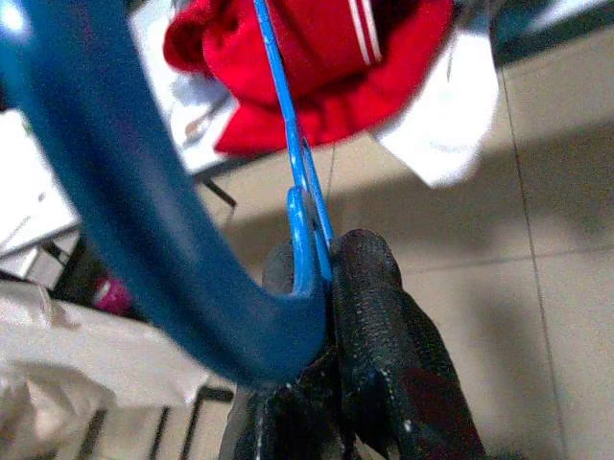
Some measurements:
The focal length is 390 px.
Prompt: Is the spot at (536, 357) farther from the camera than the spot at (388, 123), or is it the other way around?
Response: spot at (536, 357)

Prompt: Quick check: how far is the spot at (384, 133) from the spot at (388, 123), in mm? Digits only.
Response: 5

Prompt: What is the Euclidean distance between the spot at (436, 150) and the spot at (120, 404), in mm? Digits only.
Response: 1107

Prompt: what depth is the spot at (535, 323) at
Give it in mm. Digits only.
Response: 734

